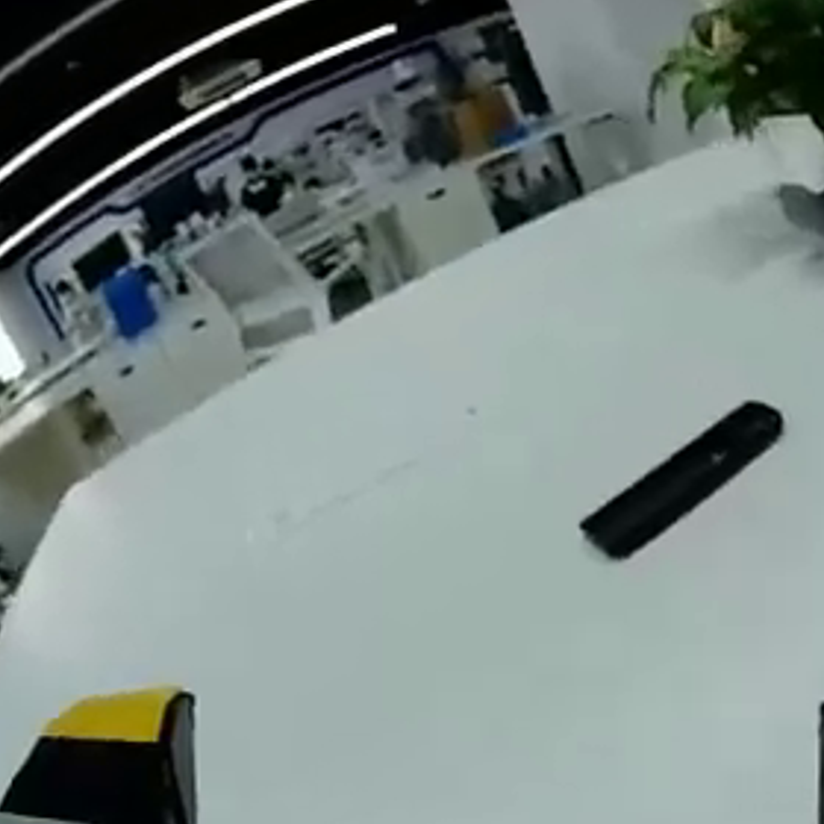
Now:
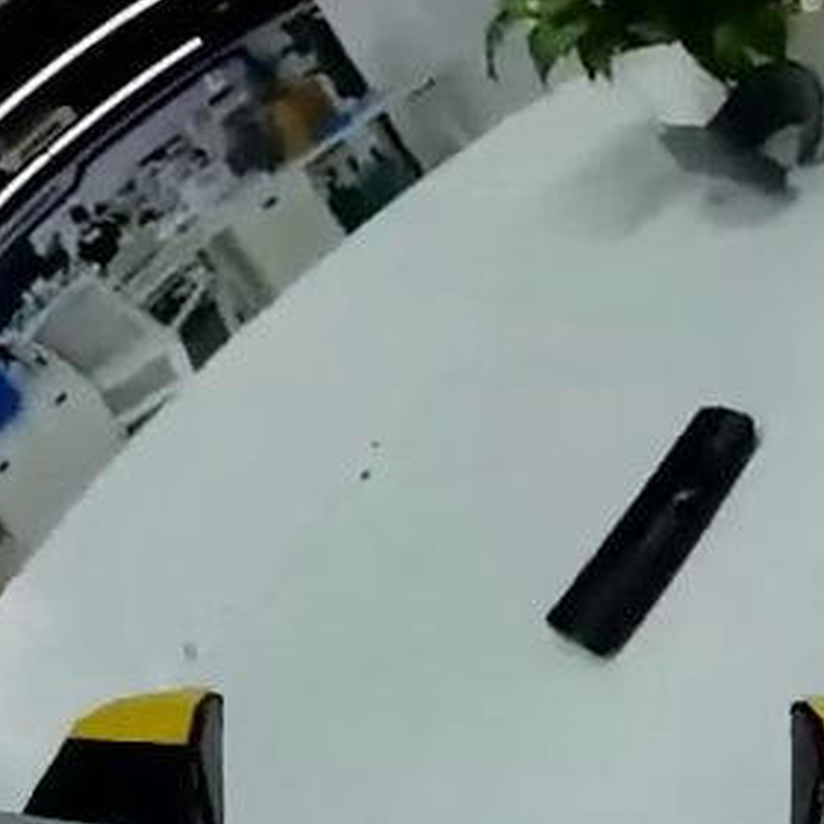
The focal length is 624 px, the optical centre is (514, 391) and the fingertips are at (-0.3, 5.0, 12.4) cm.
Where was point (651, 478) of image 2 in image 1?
[691, 443]
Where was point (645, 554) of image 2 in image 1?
[669, 493]
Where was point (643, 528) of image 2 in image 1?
[673, 474]
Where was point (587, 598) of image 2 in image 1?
[614, 515]
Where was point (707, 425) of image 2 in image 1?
[746, 415]
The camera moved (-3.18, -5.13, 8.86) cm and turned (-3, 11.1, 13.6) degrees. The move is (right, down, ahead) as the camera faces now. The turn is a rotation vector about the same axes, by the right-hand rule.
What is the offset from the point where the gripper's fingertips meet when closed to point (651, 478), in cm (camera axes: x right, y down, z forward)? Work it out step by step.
In image 1: (691, 443)
Lens distortion: small
Without the rotation = (691, 443) rotated by (3, -11.1, -13.6) degrees = (570, 382)
Shift in y = 382 − 478 = -96 px
Pixels from centre = 382 − 391 = -9 px
Depth = (focal length × move down − pixels from centre × move ahead) / shift = (624 × (-5.13) − (-9) × 8.86) / (-96) = (-3201.12 − (-79.74)) / (-96) = -3121.38 / (-96) = 32.5 cm
Right of the camera ≈ 7.3 cm
Down from the camera ≈ 4.6 cm
From the fingertips = (right, down, depth) − fingertips = (7.3, 4.6, 32.5) − (-0.3, 5.0, 12.4) = (7.6, -0.4, 20.1) cm
If I closed now, would that point be between the fingertips? no
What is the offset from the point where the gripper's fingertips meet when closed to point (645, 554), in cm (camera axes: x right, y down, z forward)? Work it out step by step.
In image 1: (669, 493)
Lens distortion: small
Without the rotation = (669, 493) rotated by (3, -11.1, -13.6) degrees = (561, 433)
Shift in y = 433 − 554 = -121 px
Pixels from centre = 433 − 391 = 42 px
Depth = (focal length × move down − pixels from centre × move ahead) / shift = (624 × (-5.13) − 42 × 8.86) / (-121) = (-3201.12 − 372.12) / (-121) = -3573.24 / (-121) = 29.5 cm
Right of the camera ≈ 6.5 cm
Down from the camera ≈ 8.0 cm
From the fingertips = (right, down, depth) − fingertips = (6.5, 8.0, 29.5) − (-0.3, 5.0, 12.4) = (6.8, 3.0, 17.1) cm
If I closed now, would that point be between the fingertips? no
